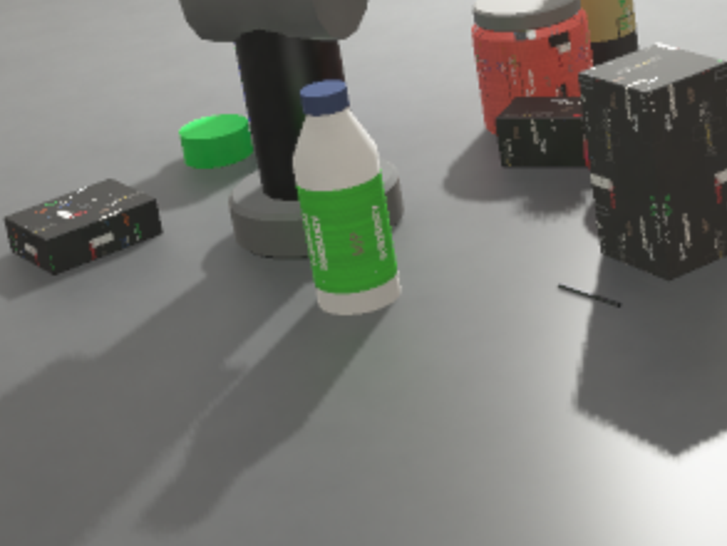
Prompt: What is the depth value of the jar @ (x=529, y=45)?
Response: 1.57 m

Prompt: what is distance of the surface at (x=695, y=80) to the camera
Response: 1.30 m

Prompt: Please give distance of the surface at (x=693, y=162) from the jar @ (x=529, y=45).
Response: 0.28 m

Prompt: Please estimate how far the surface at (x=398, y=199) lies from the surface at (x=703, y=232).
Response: 0.24 m

